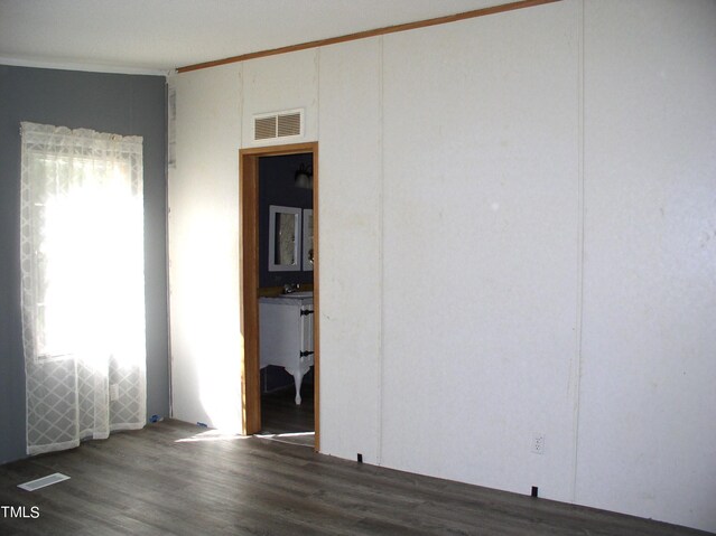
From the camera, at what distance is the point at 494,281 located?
11.8ft

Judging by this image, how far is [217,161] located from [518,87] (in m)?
2.44

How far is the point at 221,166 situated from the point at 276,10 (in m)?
1.54

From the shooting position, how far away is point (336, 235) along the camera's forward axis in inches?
164

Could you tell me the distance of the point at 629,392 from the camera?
3222 mm

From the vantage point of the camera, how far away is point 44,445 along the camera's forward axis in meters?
4.16

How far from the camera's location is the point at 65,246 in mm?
4240

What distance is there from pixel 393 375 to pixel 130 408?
2.24m

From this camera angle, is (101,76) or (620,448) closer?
(620,448)

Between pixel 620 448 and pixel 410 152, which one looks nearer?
pixel 620 448

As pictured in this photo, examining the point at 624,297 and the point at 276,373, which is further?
the point at 276,373

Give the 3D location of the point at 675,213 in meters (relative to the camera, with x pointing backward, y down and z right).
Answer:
(-3.11, -0.29, 1.68)

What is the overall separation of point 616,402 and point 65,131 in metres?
4.08

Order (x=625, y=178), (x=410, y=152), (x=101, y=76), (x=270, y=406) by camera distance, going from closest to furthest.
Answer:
(x=625, y=178) < (x=410, y=152) < (x=101, y=76) < (x=270, y=406)

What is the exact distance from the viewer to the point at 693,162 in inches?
120

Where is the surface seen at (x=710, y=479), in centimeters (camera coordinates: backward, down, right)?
(-303, 109, 182)

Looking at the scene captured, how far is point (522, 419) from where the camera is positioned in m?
3.50

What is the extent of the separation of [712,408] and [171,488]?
3.10m

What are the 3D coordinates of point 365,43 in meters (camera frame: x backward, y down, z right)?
(-3.99, -1.53, 0.05)

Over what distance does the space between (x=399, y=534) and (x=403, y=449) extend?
35.5 inches

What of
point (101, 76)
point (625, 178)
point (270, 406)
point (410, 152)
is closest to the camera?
point (625, 178)

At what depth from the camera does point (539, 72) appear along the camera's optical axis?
3417 mm

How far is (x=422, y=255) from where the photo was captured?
3.82m
